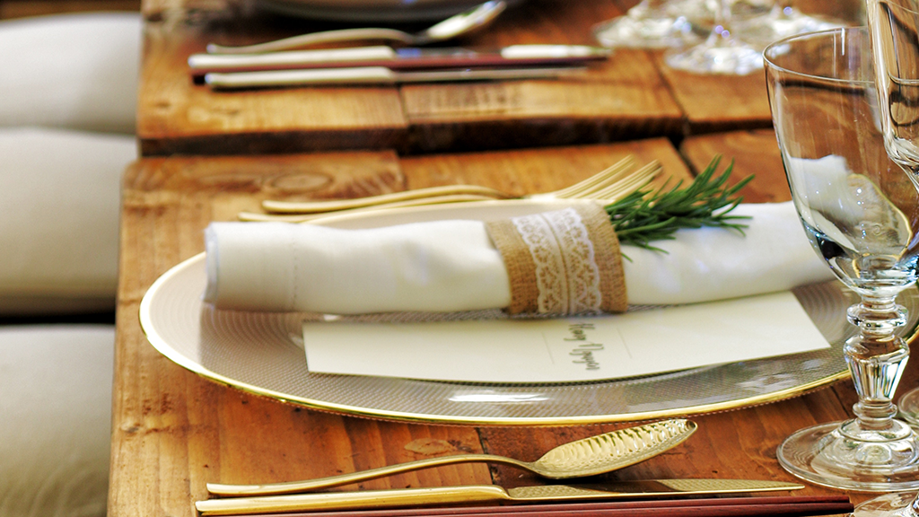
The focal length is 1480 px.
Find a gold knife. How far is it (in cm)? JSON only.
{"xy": [489, 493], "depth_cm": 51.9}
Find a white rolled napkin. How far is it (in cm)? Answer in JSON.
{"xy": [481, 267], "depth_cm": 61.8}
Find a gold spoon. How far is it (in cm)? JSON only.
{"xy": [546, 467], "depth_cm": 53.7}
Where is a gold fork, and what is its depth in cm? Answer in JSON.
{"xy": [459, 193], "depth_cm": 74.8}
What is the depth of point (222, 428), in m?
0.565
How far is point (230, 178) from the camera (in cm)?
81.1
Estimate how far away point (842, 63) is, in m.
0.566
